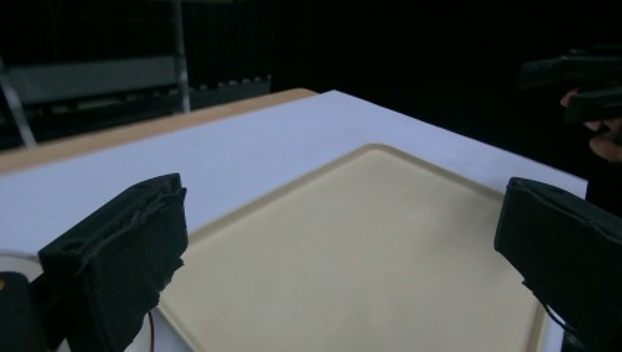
Question: In this picture, how far from the camera is the spot at pixel (404, 123)? A rough figure will do.
Answer: ~62 centimeters

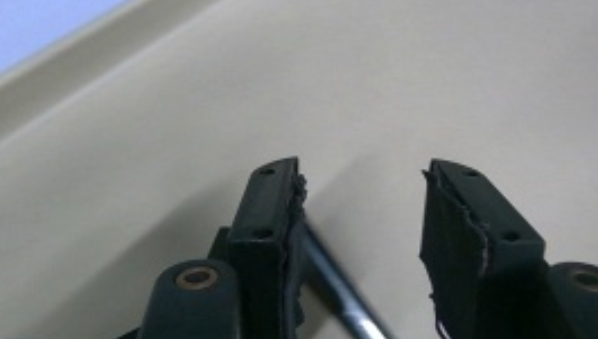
Question: In this picture, how far from the camera is the spot at pixel (80, 285)? A rough figure will do.
Answer: ~11 centimeters

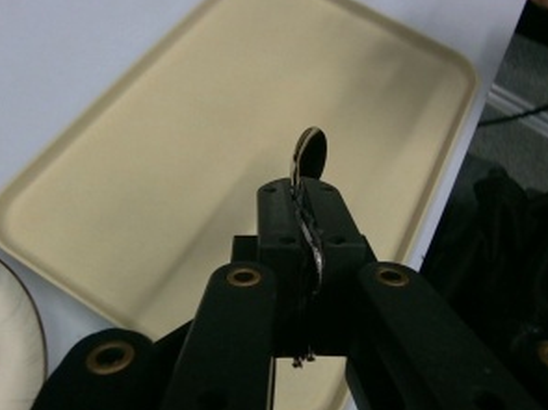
Question: In this picture, how far from the camera is the spot at pixel (498, 212)? A rough figure will do.
Answer: ~32 centimeters

